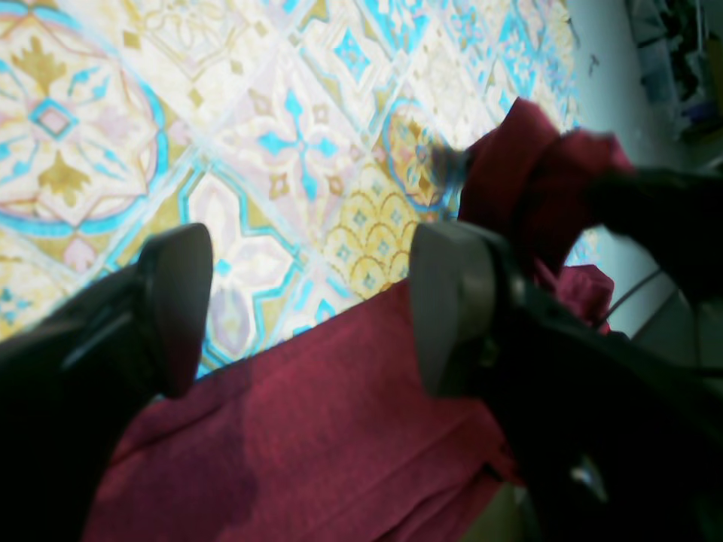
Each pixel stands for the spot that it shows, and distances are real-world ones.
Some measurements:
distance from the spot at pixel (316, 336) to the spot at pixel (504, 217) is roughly eight inches
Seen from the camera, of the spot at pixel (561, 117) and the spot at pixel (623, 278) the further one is the spot at pixel (623, 278).
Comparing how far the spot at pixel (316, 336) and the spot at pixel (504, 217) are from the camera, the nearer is the spot at pixel (316, 336).
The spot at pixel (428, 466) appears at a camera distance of ten inches.
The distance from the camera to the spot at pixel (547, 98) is twenty-two inches.
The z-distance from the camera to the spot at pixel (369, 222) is eleven inches.
